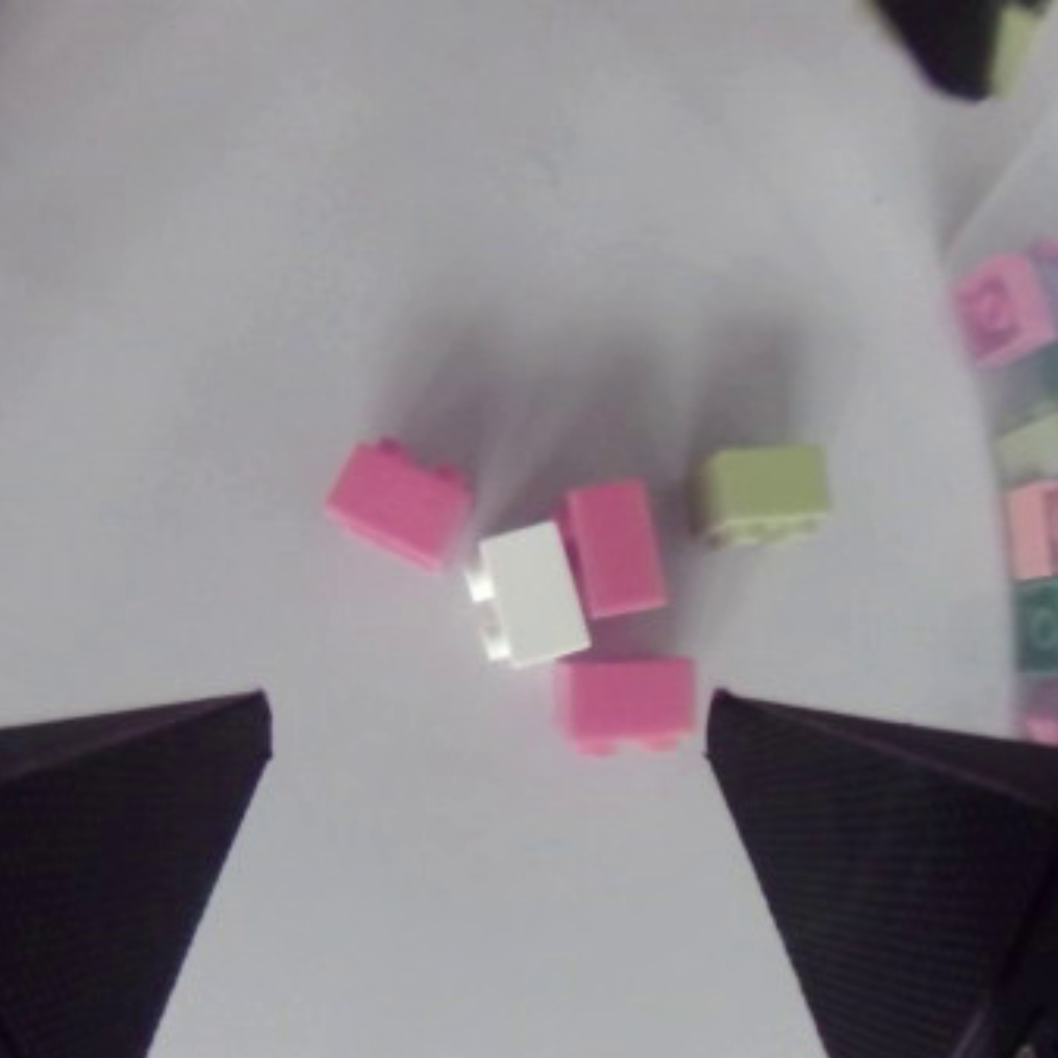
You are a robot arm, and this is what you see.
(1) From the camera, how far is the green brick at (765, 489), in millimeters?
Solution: It's 176mm away.
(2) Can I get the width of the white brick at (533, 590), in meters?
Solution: About 0.023m, judging by the image.
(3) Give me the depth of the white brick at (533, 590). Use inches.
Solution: Estimated at 6.7in.
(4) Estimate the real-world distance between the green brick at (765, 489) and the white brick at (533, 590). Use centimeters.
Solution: About 6.6cm.
